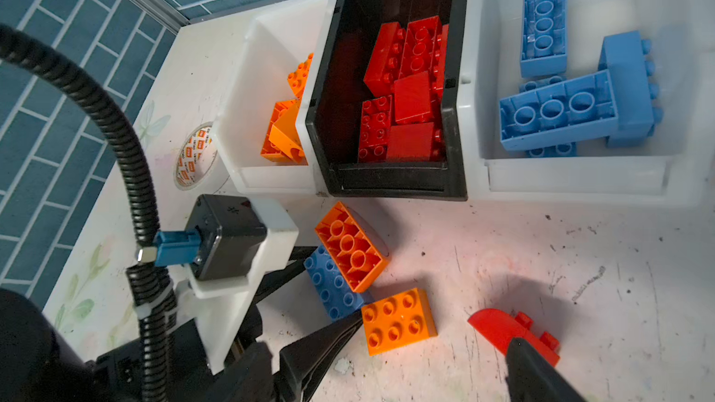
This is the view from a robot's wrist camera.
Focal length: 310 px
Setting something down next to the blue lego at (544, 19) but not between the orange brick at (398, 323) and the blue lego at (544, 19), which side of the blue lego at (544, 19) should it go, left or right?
Right
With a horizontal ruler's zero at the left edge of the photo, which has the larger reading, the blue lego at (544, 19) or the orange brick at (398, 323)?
The blue lego
